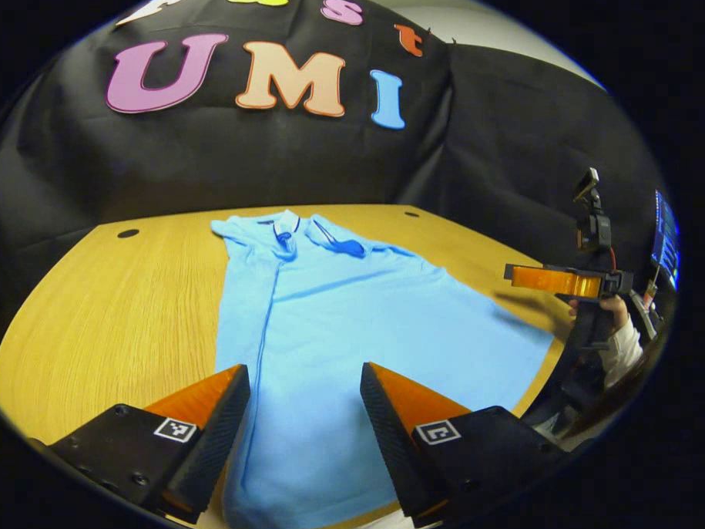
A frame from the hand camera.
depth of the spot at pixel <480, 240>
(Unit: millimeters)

615

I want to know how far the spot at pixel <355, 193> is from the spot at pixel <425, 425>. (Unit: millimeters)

817

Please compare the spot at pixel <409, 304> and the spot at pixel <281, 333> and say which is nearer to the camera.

spot at pixel <281, 333>

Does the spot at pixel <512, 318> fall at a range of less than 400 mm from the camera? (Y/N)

Y.

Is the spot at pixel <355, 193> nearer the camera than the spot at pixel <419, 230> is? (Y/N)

N.

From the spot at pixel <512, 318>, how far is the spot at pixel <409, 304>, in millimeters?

158

